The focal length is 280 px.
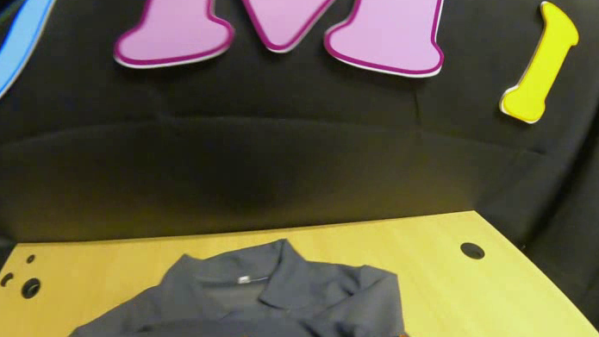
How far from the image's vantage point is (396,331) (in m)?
0.272

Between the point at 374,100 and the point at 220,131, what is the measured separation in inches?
7.38

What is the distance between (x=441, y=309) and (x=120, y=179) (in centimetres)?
50.2

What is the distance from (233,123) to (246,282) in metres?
0.248

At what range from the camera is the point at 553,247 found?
509mm

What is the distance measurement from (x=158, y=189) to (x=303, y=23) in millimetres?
295

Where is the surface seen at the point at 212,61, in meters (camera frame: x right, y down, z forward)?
(-0.089, -0.128, 0.256)

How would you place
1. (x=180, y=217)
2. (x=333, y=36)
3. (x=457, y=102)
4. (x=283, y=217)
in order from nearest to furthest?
1. (x=333, y=36)
2. (x=457, y=102)
3. (x=180, y=217)
4. (x=283, y=217)

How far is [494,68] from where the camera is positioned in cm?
30.7

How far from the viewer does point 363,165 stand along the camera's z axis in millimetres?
396

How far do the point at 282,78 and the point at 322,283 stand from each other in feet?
1.031

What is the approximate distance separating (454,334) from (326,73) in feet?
1.344

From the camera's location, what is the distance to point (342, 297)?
340mm

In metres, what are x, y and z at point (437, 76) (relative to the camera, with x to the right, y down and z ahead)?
(0.170, -0.145, 0.309)

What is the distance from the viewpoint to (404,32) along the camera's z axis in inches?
10.41

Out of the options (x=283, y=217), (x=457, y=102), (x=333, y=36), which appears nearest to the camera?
(x=333, y=36)

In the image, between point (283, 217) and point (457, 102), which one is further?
point (283, 217)

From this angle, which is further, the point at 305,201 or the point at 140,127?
the point at 305,201

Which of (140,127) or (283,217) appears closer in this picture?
(140,127)

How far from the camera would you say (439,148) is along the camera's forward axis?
0.397 meters

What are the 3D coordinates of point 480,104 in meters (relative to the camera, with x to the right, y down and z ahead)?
(0.267, -0.126, 0.347)

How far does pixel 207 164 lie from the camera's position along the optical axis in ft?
1.117

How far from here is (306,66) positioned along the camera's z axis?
0.282 metres
